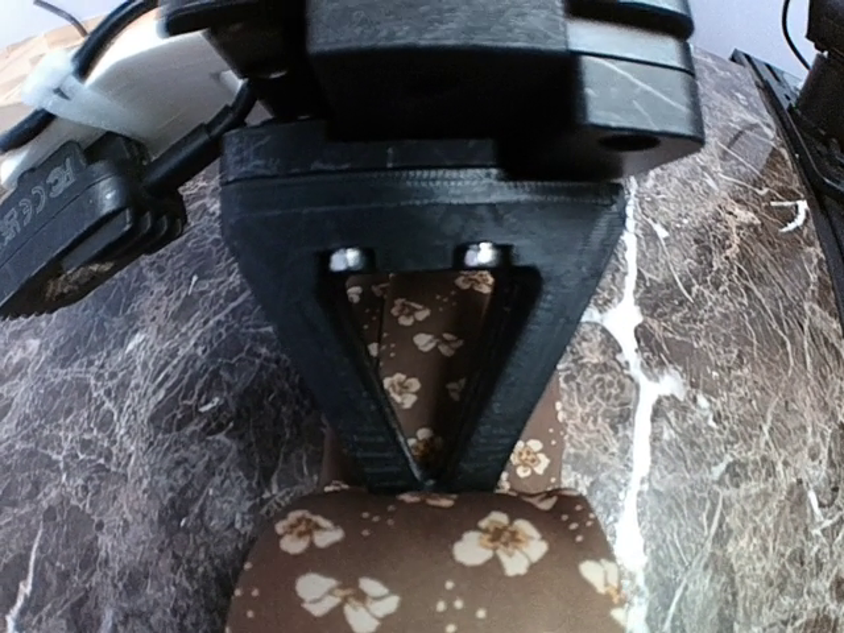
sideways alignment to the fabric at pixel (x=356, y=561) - Left: 1cm
